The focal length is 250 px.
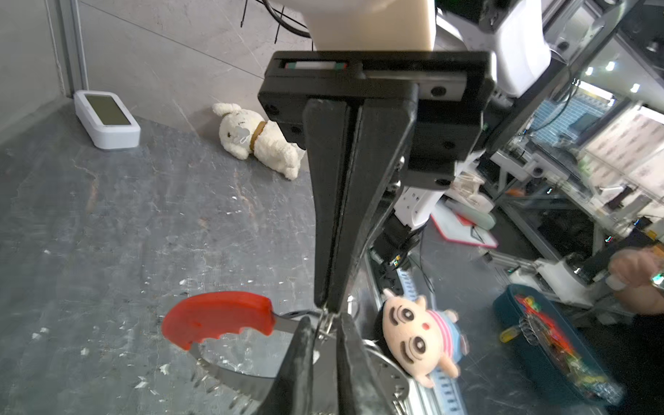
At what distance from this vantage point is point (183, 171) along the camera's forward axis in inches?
21.33

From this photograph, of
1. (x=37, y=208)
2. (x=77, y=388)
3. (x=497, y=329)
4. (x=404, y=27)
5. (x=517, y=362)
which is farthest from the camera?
(x=497, y=329)

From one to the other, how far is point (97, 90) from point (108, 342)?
600 mm

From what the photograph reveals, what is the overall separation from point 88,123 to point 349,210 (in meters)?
0.643

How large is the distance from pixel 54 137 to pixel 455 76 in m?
0.697

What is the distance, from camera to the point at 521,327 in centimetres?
60.3

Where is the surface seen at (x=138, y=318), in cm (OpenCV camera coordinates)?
(-26.6, 14.2, 34.0)

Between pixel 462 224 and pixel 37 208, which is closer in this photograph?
pixel 37 208

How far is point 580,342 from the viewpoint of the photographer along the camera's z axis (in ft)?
2.059

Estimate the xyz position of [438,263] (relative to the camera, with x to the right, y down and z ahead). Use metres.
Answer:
(0.303, 0.148, 0.719)

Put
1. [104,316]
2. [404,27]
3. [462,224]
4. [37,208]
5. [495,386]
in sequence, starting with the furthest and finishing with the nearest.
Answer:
[462,224]
[495,386]
[37,208]
[104,316]
[404,27]

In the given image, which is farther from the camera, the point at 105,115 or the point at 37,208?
the point at 105,115

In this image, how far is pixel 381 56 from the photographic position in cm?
9.0

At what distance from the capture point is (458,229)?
89.7 centimetres

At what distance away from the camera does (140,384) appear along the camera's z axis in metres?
0.301

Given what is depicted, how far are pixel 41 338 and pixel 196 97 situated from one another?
542 millimetres

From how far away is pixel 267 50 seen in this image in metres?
0.585

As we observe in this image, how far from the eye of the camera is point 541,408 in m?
0.536

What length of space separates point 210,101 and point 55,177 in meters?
0.355

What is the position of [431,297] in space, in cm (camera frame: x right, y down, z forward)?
(24.0, 20.2, 61.4)

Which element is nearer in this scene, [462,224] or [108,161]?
[108,161]

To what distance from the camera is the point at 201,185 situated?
538mm

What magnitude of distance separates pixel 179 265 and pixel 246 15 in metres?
0.518
